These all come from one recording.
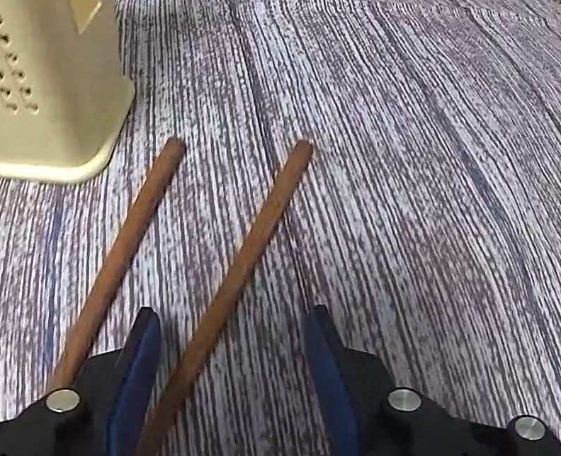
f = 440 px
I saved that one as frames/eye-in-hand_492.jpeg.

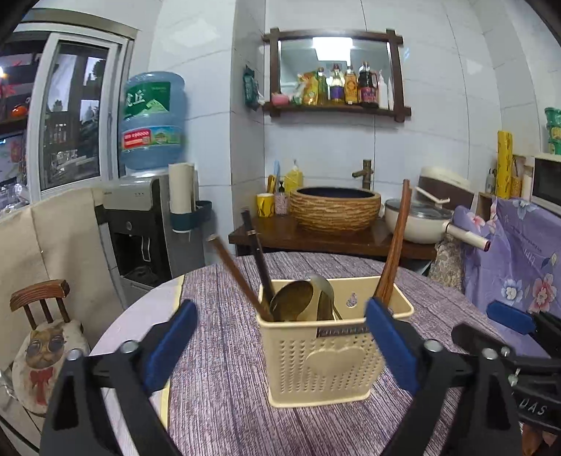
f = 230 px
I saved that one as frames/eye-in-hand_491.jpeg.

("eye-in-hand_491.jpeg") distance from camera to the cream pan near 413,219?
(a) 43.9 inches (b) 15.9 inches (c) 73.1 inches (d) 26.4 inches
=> d
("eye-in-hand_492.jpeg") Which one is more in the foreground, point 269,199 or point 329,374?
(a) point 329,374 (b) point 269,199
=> a
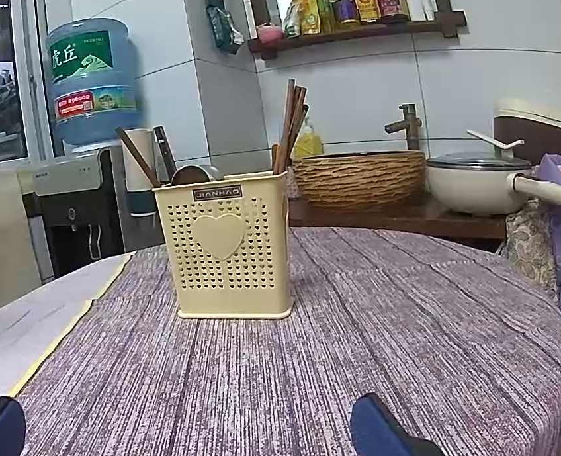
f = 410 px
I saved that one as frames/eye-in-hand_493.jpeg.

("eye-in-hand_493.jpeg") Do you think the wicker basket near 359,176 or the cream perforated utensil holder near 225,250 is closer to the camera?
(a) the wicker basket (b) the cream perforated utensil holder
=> b
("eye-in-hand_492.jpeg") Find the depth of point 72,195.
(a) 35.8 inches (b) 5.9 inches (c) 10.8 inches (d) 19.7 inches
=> b
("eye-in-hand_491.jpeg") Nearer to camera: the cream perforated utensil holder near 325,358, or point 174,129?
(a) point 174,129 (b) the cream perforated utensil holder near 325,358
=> b
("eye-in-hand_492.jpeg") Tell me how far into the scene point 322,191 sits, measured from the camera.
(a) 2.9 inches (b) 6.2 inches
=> b
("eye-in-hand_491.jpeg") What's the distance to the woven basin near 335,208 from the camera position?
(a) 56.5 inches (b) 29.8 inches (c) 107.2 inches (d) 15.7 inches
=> b
